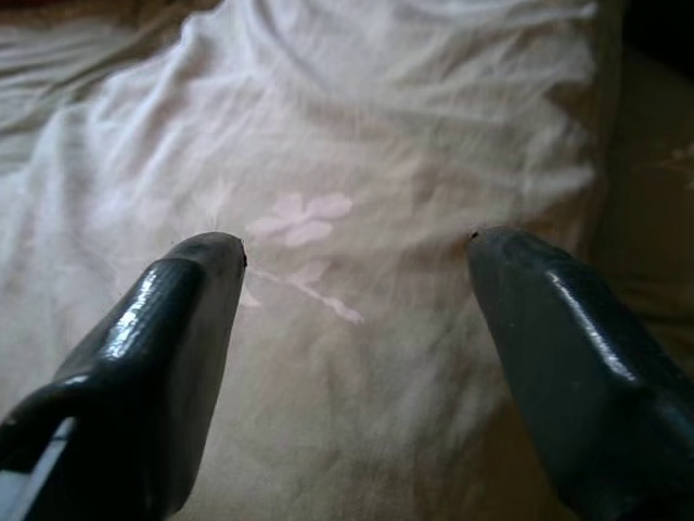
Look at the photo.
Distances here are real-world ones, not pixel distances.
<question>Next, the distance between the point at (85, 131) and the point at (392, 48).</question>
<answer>0.209 m</answer>
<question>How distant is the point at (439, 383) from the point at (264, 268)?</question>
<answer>0.081 m</answer>
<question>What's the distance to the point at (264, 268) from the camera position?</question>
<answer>0.172 m</answer>
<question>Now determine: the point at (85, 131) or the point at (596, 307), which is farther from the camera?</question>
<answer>the point at (85, 131)</answer>
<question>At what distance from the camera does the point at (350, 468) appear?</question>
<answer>0.119 m</answer>
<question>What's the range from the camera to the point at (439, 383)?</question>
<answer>0.130 m</answer>
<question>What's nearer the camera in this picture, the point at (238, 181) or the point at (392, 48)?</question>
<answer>the point at (238, 181)</answer>
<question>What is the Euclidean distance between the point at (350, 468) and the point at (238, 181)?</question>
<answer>0.146 m</answer>
